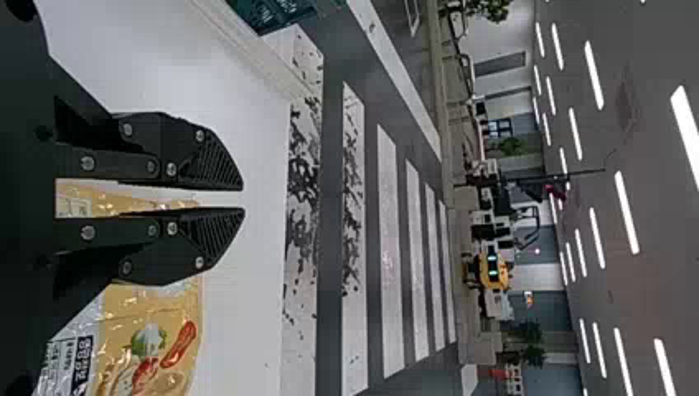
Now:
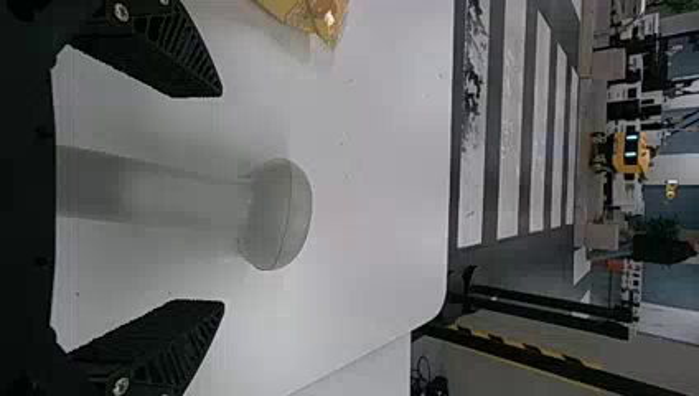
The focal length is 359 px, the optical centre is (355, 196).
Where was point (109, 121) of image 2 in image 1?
out of view
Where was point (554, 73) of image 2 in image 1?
[425, 207]
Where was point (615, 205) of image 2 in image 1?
[490, 316]
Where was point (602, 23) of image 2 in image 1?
[457, 166]
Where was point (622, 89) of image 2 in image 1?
[480, 215]
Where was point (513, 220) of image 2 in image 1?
[399, 352]
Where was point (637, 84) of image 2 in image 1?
[490, 211]
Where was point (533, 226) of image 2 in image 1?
[419, 354]
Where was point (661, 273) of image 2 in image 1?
[537, 374]
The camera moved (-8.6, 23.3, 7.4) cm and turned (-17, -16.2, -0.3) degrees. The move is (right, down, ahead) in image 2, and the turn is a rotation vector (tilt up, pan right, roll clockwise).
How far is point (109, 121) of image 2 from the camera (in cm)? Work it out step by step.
Match in image 1: out of view, so can't triangulate
Depth by eye ≈ 18.7 cm
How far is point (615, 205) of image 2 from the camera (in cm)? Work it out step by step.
Match in image 1: (490, 316)
Lens distortion: small
With the camera's turn undone = (490, 316) rotated by (17, 16.2, 0.3) degrees = (611, 216)
Parallax in y = 216 − 205 = 11 px
Pixels from centre = 216 − 196 = 20 px
Depth = (focal length × move down − pixels from centre × move ahead) ÷ parallax = (359 × 23.3 − 20 × 7.4) ÷ 11 = (8364.7 − 148) ÷ 11 = 8216.7 ÷ 11 = 747.0 cm
